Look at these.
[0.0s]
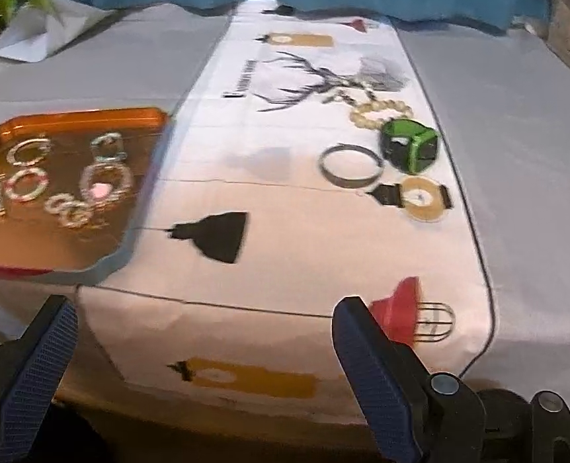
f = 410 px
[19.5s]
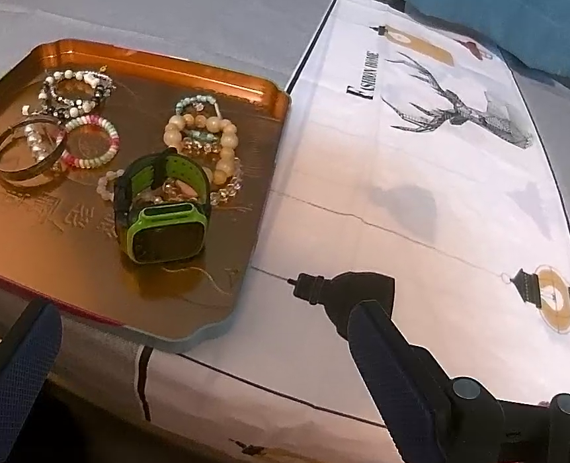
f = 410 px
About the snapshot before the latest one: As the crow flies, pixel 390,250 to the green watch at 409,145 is 10.9 cm.
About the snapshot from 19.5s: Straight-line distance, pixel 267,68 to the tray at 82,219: 24.6 cm.
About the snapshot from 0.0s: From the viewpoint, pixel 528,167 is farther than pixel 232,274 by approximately 9.0 cm.
